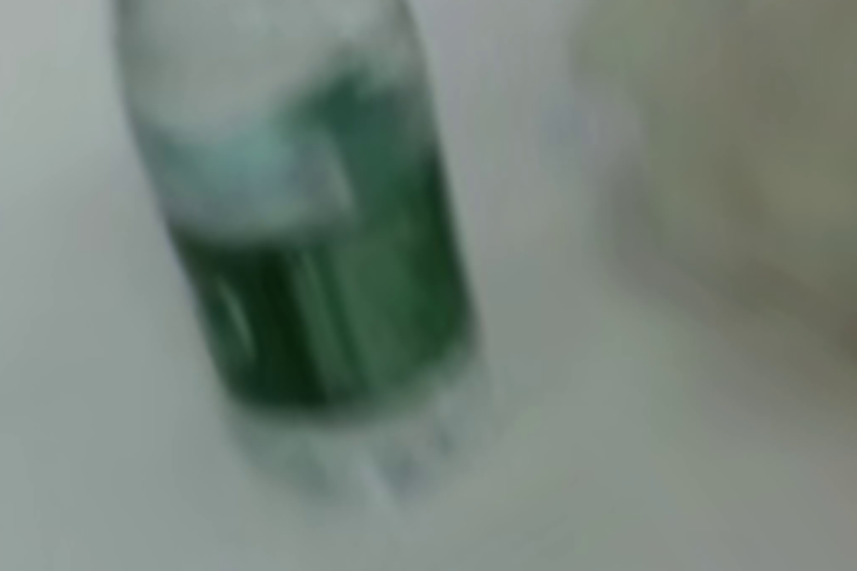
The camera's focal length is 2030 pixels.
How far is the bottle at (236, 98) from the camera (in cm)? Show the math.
Actual span ≈ 5.8 cm
Edge pixels: (127, 126), (421, 53)
Span in pixels = √((421 - 127)² + (126 - 53)²) = 303 px
Depth = focal length · actual span / span in pixels = 2030 · 5.8 / 303 = 38.9 cm
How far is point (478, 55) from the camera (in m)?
0.571
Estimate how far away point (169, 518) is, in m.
0.457
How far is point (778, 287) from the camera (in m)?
0.468
